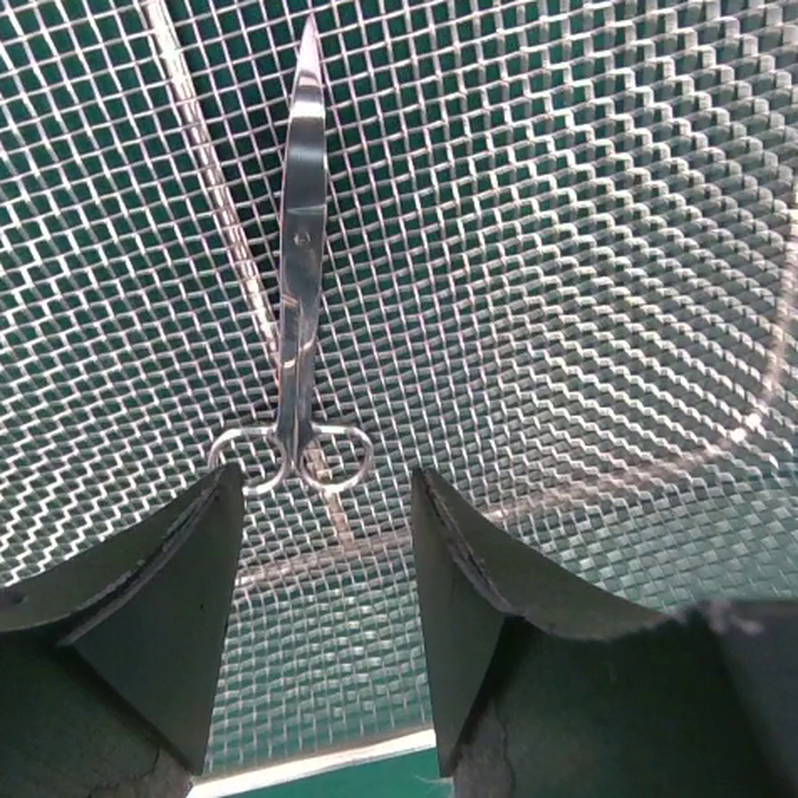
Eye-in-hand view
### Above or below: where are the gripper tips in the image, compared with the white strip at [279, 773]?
above

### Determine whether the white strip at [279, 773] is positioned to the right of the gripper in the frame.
nope

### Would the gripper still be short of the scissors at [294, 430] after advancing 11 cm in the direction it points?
nope

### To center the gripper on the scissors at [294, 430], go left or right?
left

